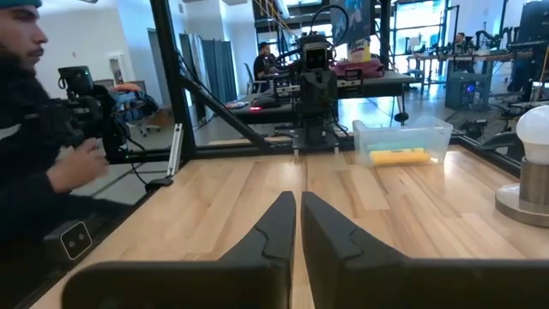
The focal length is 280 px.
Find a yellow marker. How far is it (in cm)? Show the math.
Pixel: (414, 154)
Endpoints: (371, 158), (429, 155)
Span in pixels = sqrt((429 - 371)**2 + (158 - 155)**2) = 58 px
True span ~ 12.3 cm
Depth = focal length * true span / span in pixels = 280 * 12.3 / 58 = 59.4 cm
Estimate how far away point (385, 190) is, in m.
0.52
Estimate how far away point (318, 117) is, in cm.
74.0
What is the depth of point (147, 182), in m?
0.70
